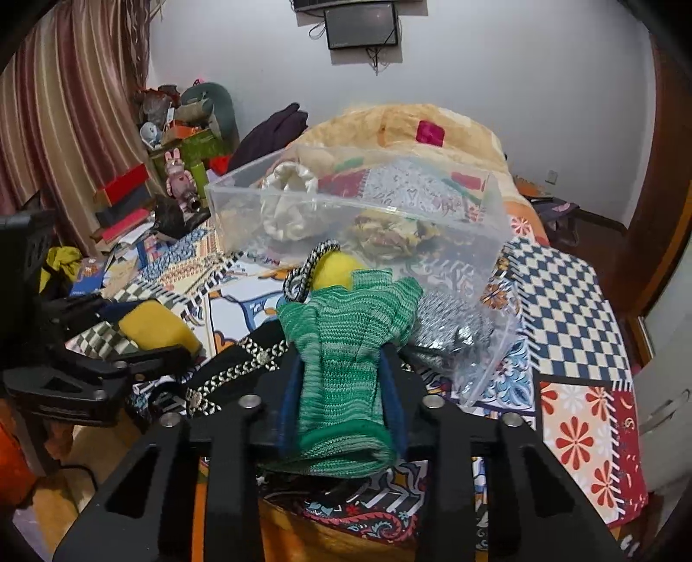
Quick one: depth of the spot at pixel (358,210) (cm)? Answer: approx. 17.4 cm
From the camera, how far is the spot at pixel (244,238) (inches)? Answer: approx. 9.7 in
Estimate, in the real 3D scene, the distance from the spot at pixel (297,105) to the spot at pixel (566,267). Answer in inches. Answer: approx. 46.6 in
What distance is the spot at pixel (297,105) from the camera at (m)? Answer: approx. 0.989 m
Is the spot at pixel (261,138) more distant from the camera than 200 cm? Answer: no
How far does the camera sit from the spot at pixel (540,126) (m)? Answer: approx. 1.043 m
